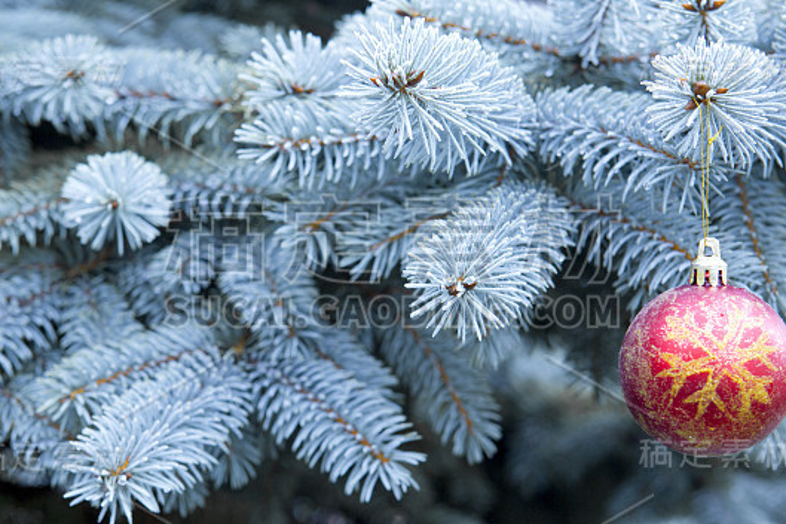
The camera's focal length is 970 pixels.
Check whether the distance from the camera to the hanging ornament on branch is below 70 centimetres.
yes
Give me the range from the camera to the spot at (115, 367). Round it. Say it as you would aloud.
forty-two centimetres
When you look at this picture and think about how far things are from the camera, which would you say is nearer, the spot at (721, 91) or the spot at (303, 132)?
the spot at (721, 91)
